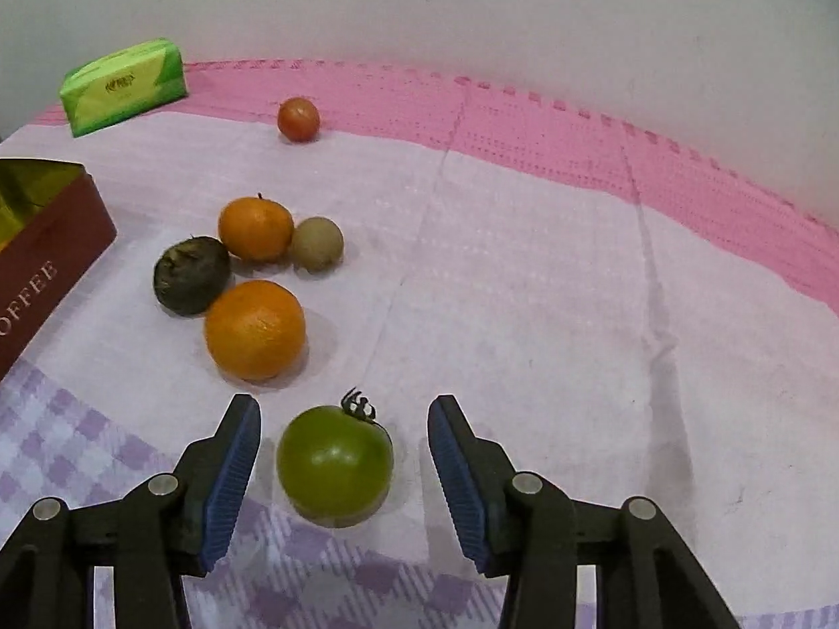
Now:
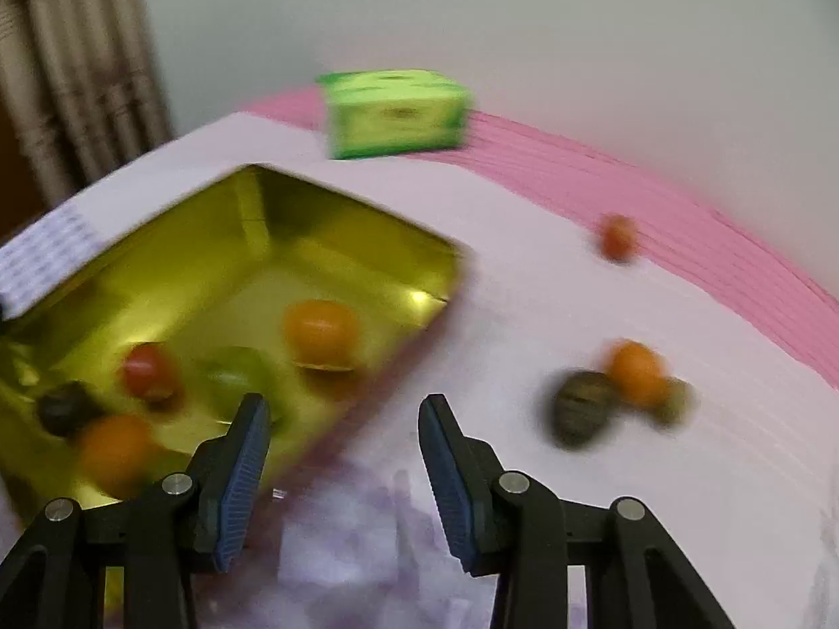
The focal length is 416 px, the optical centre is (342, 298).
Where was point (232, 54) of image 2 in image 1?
[35, 74]
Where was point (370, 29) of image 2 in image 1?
[126, 19]
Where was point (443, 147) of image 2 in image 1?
[170, 100]
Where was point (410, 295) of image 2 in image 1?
hidden
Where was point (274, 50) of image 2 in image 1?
[64, 61]
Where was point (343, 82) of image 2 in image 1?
[77, 73]
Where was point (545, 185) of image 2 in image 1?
[249, 102]
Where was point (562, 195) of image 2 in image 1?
[264, 105]
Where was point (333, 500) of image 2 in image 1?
[6, 387]
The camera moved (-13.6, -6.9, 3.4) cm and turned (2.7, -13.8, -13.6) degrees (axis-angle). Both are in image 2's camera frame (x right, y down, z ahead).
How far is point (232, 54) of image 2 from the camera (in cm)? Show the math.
Match in image 1: (35, 74)
Lens distortion: too large to triangulate
Estimated depth ≈ 70.0 cm
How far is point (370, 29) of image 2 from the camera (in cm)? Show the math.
Match in image 1: (126, 19)
Lens distortion: too large to triangulate
Estimated depth ≈ 47.8 cm
